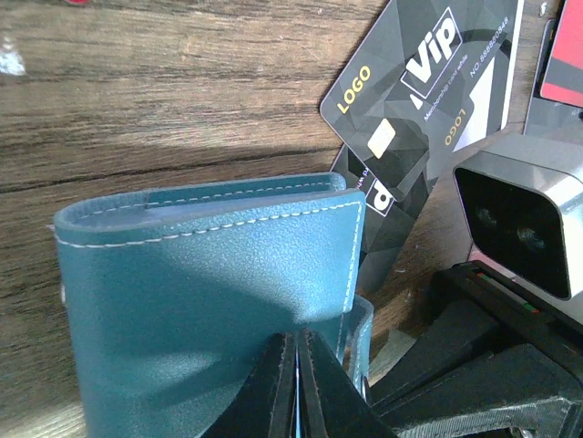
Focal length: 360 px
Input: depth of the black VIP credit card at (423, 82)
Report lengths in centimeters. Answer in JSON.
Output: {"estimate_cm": 12.1}
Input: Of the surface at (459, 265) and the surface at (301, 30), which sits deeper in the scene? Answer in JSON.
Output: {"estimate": "surface at (459, 265)"}
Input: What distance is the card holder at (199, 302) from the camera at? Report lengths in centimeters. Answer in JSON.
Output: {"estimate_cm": 7.7}
